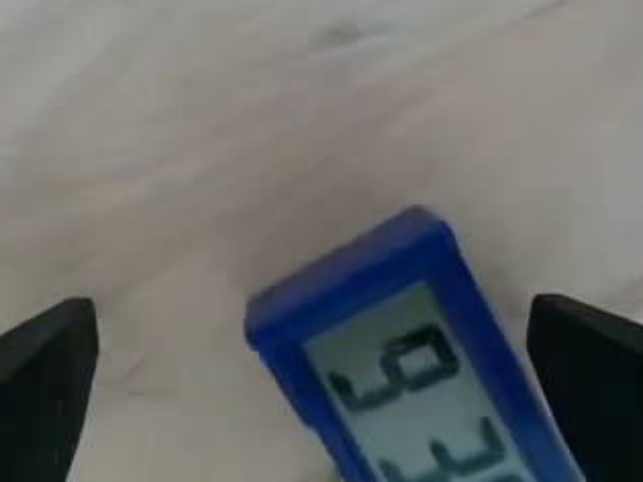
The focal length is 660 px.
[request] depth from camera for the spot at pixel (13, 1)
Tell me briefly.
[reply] Looks like 4 inches.
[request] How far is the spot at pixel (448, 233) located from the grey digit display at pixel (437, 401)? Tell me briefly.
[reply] About 1 inch.
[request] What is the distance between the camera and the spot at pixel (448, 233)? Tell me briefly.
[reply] I'd say 4 inches.
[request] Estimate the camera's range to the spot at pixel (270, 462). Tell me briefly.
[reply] Estimated at 5 inches.
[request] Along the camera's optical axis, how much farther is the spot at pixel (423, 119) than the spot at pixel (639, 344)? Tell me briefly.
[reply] The spot at pixel (423, 119) is 1 inch farther back.
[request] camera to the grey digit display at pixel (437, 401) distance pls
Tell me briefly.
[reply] Approximately 4 inches.
